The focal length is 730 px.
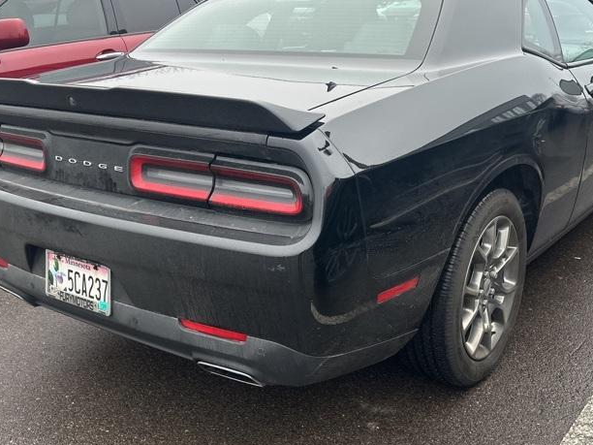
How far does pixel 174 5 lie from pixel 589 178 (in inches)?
140

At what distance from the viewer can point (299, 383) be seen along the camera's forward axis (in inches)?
87.5

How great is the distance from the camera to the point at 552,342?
3.28 meters

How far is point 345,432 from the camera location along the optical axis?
8.71 ft

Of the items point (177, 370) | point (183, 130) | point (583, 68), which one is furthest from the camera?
point (583, 68)

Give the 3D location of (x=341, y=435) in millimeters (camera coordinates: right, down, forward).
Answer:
(163, 771, 2634)

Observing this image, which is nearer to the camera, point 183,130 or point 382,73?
point 183,130

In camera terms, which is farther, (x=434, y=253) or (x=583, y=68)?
(x=583, y=68)

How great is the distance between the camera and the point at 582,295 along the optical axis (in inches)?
148

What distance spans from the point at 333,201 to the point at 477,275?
1.00 m

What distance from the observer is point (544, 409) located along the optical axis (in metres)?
2.76

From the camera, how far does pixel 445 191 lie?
243 cm

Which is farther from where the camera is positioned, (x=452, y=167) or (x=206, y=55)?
(x=206, y=55)

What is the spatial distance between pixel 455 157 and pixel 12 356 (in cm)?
212

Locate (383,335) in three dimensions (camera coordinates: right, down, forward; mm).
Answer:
(279, 365, 2355)

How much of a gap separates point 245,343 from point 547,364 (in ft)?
5.02

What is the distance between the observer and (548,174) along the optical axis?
3.16 m

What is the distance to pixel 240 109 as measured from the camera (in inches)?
82.0

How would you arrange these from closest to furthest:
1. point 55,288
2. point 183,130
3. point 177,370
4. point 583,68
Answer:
point 183,130 < point 55,288 < point 177,370 < point 583,68

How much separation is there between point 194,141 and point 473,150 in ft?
3.25

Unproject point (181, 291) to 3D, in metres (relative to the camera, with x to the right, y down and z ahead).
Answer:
(-0.35, 0.21, 2.23)

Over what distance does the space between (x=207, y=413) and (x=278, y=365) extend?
0.73 metres

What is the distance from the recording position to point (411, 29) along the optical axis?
114 inches
